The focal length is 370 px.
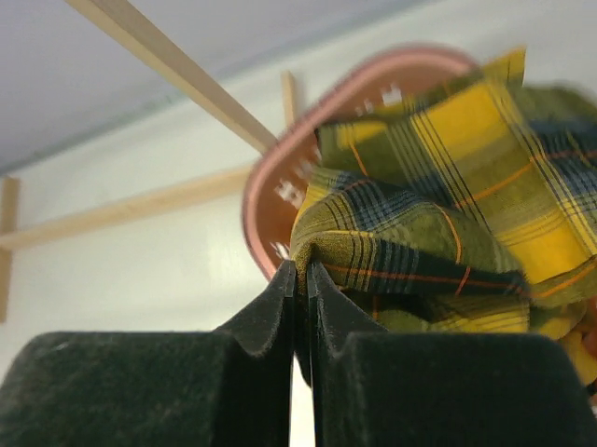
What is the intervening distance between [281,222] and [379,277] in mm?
158

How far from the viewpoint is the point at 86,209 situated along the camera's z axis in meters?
0.62

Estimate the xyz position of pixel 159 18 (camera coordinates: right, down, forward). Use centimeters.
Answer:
(-18.8, -27.3, 46.9)

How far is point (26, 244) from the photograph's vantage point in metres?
0.65

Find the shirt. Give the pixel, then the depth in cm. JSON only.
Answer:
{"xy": [466, 158], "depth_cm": 21.4}

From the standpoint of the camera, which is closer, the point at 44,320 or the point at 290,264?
the point at 290,264

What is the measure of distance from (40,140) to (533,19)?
813 mm

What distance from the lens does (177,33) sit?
1.621 ft

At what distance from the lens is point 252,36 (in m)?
0.51

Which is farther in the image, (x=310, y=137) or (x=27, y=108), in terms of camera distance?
(x=27, y=108)

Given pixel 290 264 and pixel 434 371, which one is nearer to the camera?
pixel 434 371

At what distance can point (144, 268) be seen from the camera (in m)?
0.54

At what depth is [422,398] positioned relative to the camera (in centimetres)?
3.1

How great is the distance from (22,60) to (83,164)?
7.17 inches

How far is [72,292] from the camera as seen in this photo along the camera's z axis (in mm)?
588

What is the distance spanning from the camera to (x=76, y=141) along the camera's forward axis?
67.5cm

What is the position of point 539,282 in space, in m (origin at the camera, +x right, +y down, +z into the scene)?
(0.124, 0.029, 0.191)

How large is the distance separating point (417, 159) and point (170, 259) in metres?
0.41
